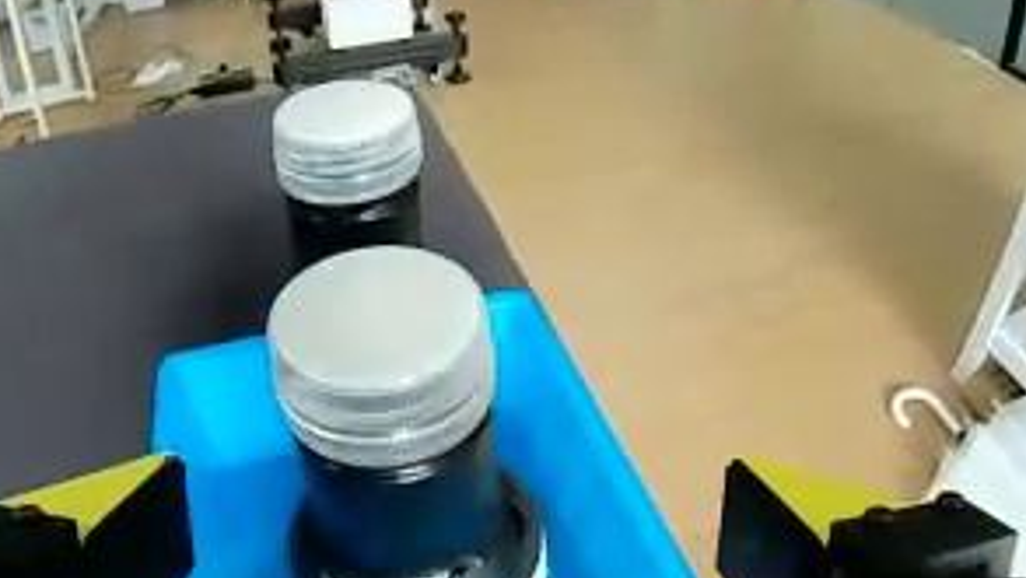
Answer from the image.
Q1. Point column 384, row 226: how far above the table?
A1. 173 mm

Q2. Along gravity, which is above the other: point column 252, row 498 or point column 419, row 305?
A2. point column 419, row 305

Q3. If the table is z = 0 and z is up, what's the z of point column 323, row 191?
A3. 186 mm

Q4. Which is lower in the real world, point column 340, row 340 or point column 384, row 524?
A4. point column 384, row 524

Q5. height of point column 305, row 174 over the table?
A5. 190 mm

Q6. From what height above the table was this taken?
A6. 286 mm

